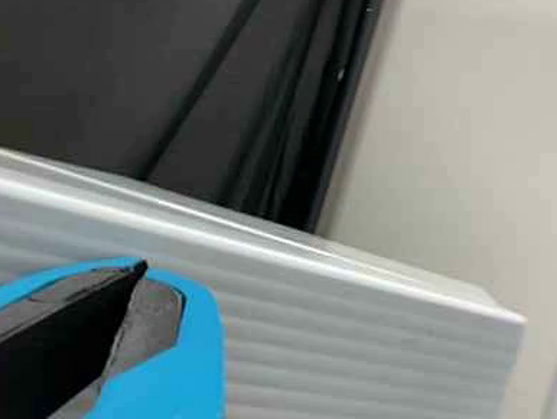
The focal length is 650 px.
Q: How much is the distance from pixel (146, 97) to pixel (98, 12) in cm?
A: About 12.0cm
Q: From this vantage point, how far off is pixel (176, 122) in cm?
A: About 92.6cm
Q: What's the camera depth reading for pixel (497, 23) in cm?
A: About 87.5cm
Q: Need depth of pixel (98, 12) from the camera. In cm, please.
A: About 81.3cm
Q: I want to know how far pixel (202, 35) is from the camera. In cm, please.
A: About 92.0cm
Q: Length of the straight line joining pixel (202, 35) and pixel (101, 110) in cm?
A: About 18.0cm
